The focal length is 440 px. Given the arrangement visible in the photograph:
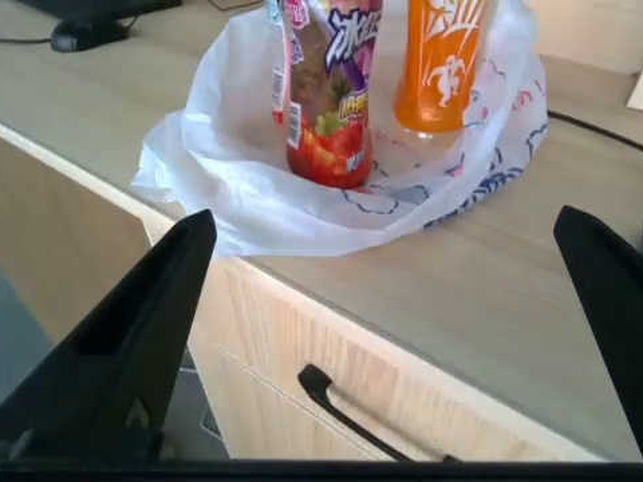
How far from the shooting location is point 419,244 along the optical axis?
0.30 m

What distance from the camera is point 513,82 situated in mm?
310

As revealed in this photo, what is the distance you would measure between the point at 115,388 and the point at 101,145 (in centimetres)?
37.4

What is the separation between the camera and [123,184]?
349mm

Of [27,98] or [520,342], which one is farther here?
[27,98]

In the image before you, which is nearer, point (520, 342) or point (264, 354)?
point (520, 342)

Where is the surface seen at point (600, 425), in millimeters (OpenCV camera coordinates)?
(139, 92, 207)

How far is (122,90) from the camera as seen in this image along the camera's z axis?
474 millimetres

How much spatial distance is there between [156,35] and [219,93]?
34.4 cm

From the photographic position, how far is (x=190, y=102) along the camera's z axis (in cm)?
32.0

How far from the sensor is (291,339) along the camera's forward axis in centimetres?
32.4

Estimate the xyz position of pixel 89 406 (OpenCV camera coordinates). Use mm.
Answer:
(-34, 24, 67)

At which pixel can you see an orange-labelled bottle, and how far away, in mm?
[445,67], 343 mm

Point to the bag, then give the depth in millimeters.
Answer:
(251, 174), 268 millimeters

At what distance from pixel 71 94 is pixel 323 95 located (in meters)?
0.32

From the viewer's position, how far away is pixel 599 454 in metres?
0.20

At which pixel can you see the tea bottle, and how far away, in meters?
(330, 93), 0.278 meters

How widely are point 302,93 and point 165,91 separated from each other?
0.24 meters

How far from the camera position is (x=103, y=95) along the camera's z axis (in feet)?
1.53

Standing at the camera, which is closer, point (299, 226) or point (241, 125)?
point (299, 226)
